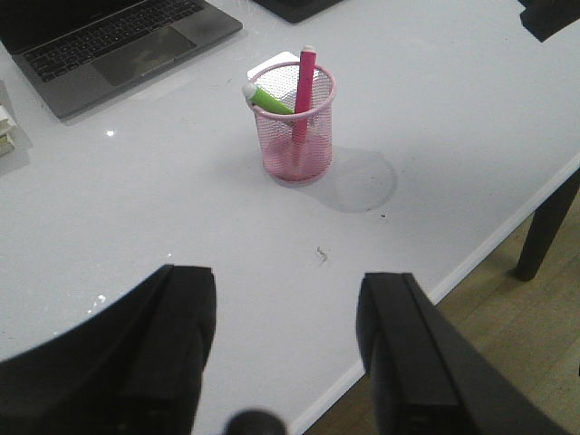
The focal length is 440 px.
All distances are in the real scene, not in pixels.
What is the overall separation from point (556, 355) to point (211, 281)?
118.3cm

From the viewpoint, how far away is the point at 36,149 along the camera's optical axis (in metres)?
0.565

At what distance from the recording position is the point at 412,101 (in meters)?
0.550

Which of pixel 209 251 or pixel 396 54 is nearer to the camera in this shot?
pixel 209 251

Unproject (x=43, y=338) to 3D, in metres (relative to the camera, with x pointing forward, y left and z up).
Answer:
(0.399, 0.220, -0.126)

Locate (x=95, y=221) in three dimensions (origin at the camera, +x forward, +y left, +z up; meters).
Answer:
(0.480, 0.209, -0.026)

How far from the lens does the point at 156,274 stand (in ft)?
0.350

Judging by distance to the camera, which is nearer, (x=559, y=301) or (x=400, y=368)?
(x=400, y=368)

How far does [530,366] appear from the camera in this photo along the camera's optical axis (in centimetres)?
103.3

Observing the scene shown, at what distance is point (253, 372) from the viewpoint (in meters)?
0.362

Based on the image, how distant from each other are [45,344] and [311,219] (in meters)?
0.380

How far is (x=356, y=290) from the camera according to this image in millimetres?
398

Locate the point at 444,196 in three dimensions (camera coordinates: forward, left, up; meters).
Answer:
(0.454, -0.156, 0.001)

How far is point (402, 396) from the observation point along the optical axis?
0.246ft

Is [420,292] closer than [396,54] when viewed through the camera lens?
Yes

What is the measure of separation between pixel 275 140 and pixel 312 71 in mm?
79

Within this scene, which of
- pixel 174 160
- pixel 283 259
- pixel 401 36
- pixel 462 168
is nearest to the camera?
pixel 283 259

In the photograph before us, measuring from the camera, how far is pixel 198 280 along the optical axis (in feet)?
0.354

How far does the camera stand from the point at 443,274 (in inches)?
15.72

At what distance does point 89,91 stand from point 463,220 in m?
0.512

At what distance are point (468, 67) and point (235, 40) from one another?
13.31 inches

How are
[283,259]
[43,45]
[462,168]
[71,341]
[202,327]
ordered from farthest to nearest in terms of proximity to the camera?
[43,45] → [462,168] → [283,259] → [202,327] → [71,341]

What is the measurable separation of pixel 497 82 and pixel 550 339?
0.790 meters
